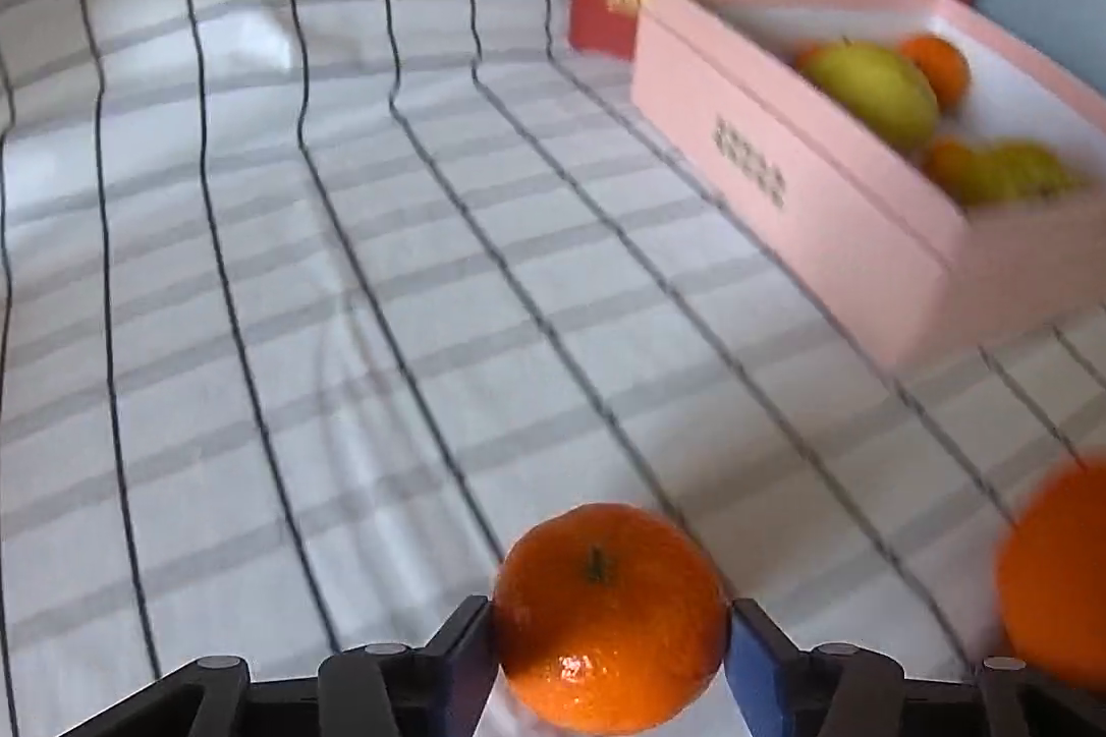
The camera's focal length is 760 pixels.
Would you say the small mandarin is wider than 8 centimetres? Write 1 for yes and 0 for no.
0
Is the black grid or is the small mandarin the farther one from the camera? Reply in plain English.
My answer is the black grid.
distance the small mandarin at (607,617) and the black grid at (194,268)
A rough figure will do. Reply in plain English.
It comes to 22 centimetres.
